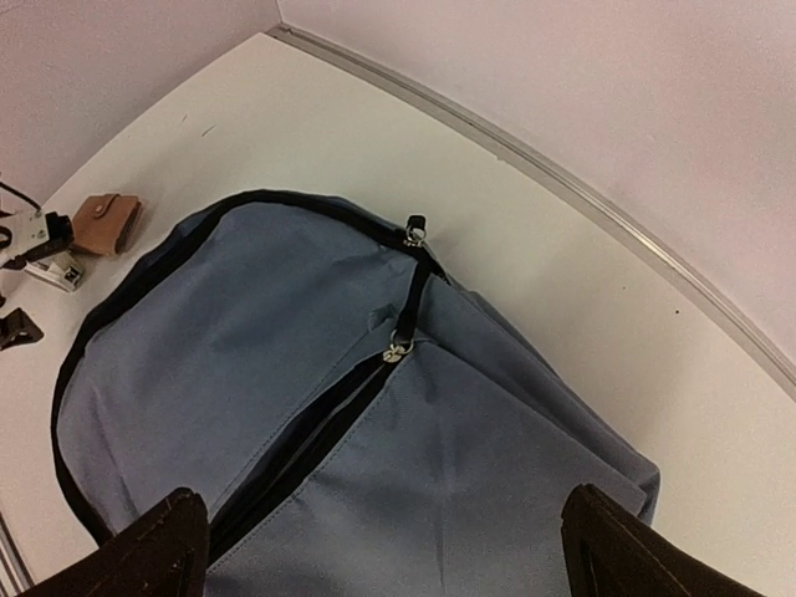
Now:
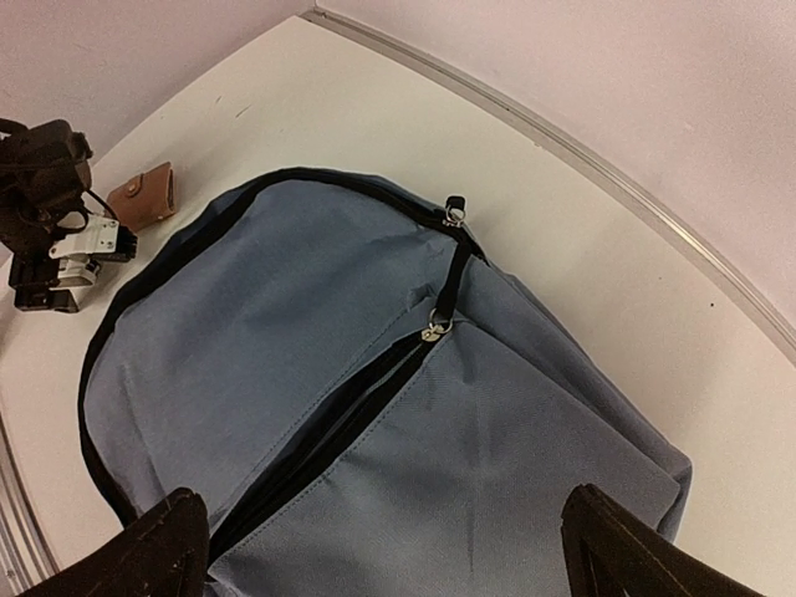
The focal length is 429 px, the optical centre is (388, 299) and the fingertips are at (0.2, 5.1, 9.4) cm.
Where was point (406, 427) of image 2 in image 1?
[371, 446]
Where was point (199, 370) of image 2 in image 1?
[169, 393]
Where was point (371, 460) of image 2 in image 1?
[339, 479]
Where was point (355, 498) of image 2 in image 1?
[324, 516]
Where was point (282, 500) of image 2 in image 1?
[254, 520]
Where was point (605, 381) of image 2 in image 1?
[568, 393]
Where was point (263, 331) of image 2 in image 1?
[229, 354]
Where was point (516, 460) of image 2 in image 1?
[481, 476]
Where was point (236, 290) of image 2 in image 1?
[202, 314]
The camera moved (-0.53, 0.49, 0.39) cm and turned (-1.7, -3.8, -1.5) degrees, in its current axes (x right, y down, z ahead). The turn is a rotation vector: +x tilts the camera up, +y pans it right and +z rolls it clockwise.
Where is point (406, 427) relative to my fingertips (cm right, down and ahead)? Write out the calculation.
Match in image 1: (371, 446)
Lens distortion: too large to triangulate
Depth by eye ~ 21.1 cm
Right of the camera ~ 0.9 cm
Down from the camera ~ 6.5 cm
Offset = (right, down, depth) - fingertips = (0.9, 6.5, 21.1) - (0.2, 5.1, 9.4) = (0.7, 1.4, 11.7) cm
Between the fingers? no
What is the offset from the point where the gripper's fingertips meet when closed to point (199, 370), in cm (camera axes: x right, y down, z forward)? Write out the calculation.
Match in image 1: (169, 393)
Lens distortion: too large to triangulate
Depth by eye ~ 26.7 cm
Right of the camera ~ -12.7 cm
Down from the camera ~ 4.7 cm
Offset = (right, down, depth) - fingertips = (-12.7, 4.7, 26.7) - (0.2, 5.1, 9.4) = (-12.9, -0.4, 17.3) cm
Between the fingers? no
